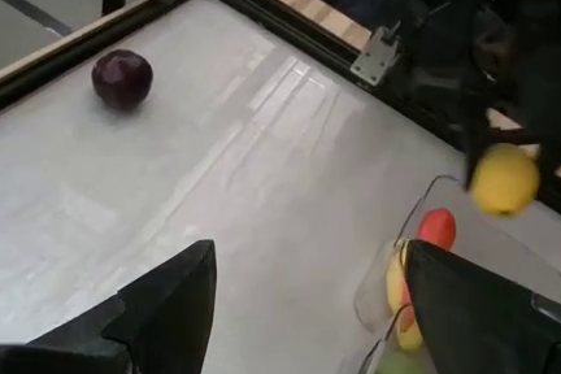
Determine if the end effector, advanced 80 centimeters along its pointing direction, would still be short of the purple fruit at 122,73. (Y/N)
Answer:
N.
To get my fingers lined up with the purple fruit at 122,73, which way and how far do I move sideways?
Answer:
17.9 centimeters left.
